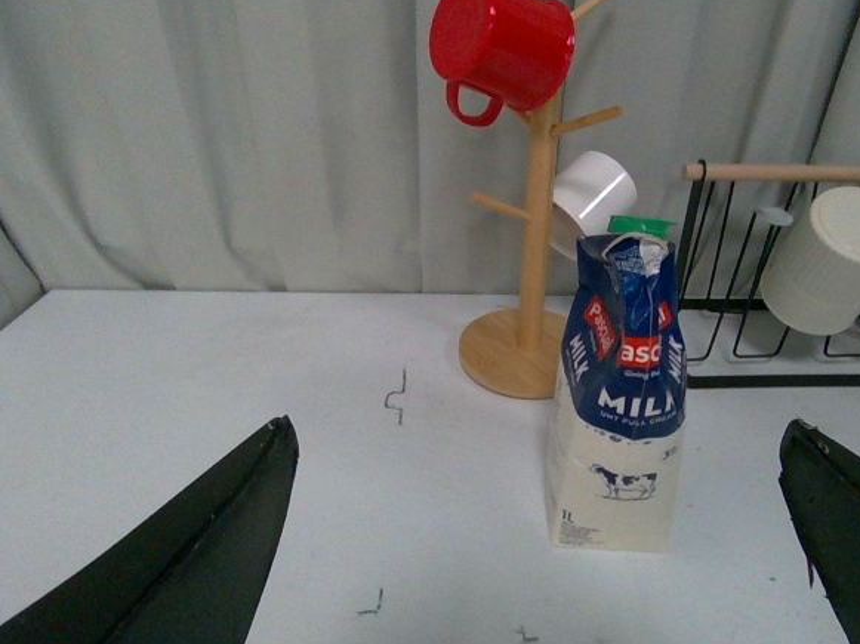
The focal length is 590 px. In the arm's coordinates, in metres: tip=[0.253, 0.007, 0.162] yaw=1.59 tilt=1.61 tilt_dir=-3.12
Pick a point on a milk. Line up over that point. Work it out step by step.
Milk: pixel (622, 396)
Where the gripper would land: below the image
Offset right in the image ≈ 0.069 m
Offset up in the image ≈ 0.158 m
Image right, in the arm's axes = (cos(yaw), sin(yaw)) = (cos(1.59), sin(1.59)) = (-0.019, 1.000)
Image up, in the arm's axes = (-sin(yaw), cos(yaw)) = (-1.000, -0.019)
Move = offset right × image right + offset up × image up = 0.069 × (-0.019, 1.000) + 0.158 × (-1.000, -0.019) = (-0.159, 0.066) m
Goal = tip + move = (0.253, 0.007) + (-0.159, 0.066) = (0.094, 0.073) m
Length of the move = √((-0.159)² + 0.066²) = 0.172 m
Lined up before moving (within 0.02 m)? 0.172 ≥ 0.02, so no
